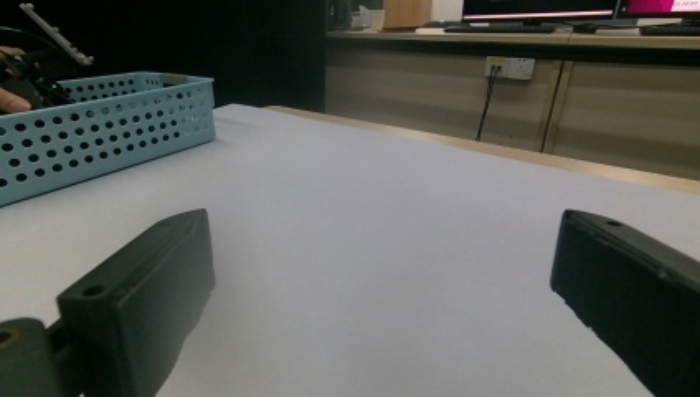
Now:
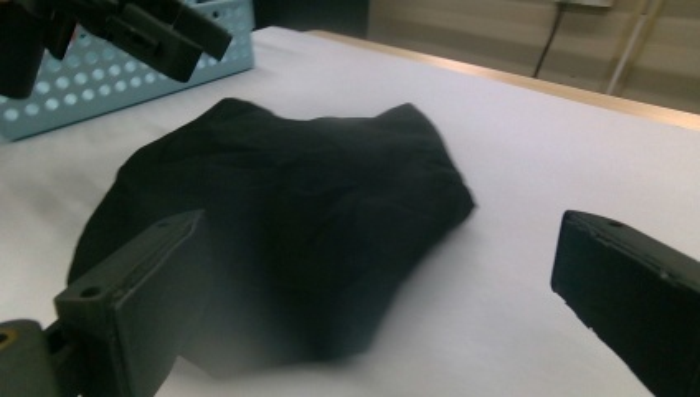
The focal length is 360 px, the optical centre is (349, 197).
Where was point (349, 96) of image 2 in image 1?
[301, 160]
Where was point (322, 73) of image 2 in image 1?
[278, 142]
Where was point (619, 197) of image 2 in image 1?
[525, 228]
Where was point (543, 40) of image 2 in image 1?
[481, 108]
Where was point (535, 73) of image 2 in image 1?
[478, 136]
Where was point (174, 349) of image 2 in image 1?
on the gripper
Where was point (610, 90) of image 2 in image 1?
[544, 148]
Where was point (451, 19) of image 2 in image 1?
[400, 92]
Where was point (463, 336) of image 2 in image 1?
[392, 347]
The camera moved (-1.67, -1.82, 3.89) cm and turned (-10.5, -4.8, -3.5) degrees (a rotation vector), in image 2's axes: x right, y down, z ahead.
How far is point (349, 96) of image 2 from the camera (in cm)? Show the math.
In image 1: (301, 160)
Lens distortion: small
With the camera's turn undone = (301, 160) rotated by (10.5, 4.8, 3.5) degrees = (335, 90)
Disparity in x = 335 - 349 = -14 px
Pixels from centre = 335 - 349 = -14 px
Depth = (focal length × move right - pixels from centre × move ahead) / disparity = (360 × (-1.67) - (-14) × 3.89) / (-14) = (-601.2 - (-54.46)) / (-14) = -546.74 / (-14) = 39.1 cm
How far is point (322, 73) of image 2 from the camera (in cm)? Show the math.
In image 1: (278, 142)
Lens distortion: small
With the camera's turn undone = (278, 142) rotated by (10.5, 4.8, 3.5) degrees = (312, 69)
Disparity in x = 312 - 322 = -10 px
Pixels from centre = 312 - 349 = -37 px
Depth = (focal length × move right - pixels from centre × move ahead) / disparity = (360 × (-1.67) - (-37) × 3.89) / (-10) = (-601.2 - (-143.93)) / (-10) = -457.27 / (-10) = 45.7 cm
